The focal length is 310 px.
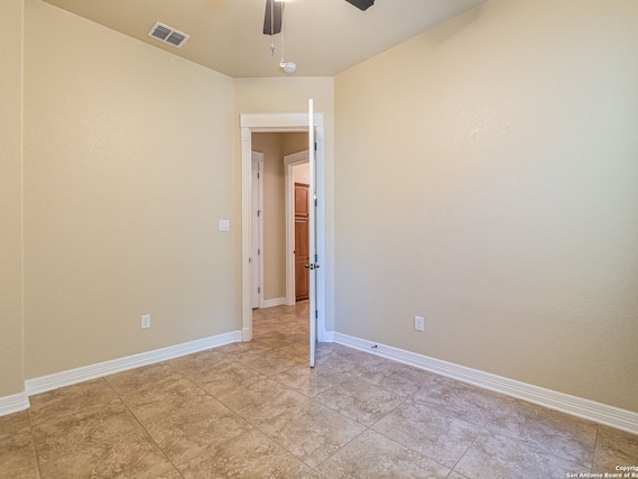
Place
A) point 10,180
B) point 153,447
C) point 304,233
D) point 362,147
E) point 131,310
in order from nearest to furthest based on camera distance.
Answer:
1. point 153,447
2. point 10,180
3. point 131,310
4. point 362,147
5. point 304,233

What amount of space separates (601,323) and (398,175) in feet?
6.01

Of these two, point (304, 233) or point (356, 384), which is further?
point (304, 233)

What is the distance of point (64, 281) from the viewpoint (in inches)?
93.7

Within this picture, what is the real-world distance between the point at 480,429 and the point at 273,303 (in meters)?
3.77

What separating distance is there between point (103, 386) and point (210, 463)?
1.40 metres

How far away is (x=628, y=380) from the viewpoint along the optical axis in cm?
199

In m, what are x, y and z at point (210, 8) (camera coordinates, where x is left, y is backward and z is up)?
(0.86, -2.37, 1.80)

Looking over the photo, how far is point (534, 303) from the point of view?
7.60 feet

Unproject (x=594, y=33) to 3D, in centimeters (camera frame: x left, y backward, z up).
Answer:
(-176, -207, 132)

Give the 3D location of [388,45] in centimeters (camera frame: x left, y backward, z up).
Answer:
(-66, -300, 186)

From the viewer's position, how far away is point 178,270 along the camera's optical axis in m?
3.06

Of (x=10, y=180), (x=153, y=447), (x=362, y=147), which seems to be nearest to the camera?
(x=153, y=447)

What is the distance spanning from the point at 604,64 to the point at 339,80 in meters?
2.25

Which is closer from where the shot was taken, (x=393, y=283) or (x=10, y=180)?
(x=10, y=180)

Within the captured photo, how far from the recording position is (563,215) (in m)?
2.19

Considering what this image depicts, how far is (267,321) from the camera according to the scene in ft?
14.2

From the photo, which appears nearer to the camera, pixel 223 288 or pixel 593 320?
pixel 593 320

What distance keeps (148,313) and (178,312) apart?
0.94 ft

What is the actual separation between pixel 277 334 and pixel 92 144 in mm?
2714

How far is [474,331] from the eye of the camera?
258 centimetres

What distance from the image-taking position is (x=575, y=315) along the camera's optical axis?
2165 millimetres

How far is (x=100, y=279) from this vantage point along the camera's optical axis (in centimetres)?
257
